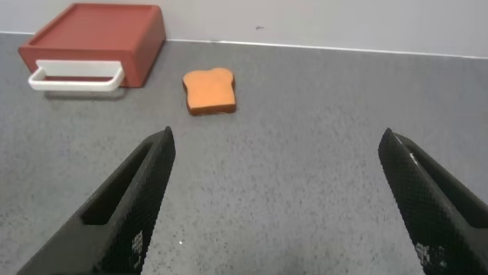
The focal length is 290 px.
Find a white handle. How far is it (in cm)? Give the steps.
Location: (53, 68)
Opposite edges: (32, 74), (123, 76)
Size in pixels = √((123 - 32)² + (76 - 74)²) = 91 px
True size ≈ 15.6 cm
Depth = focal length × true size / size in pixels = 290 × 15.6 / 91 = 49.7 cm
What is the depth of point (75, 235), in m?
0.07
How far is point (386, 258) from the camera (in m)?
0.32
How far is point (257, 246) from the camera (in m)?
0.33
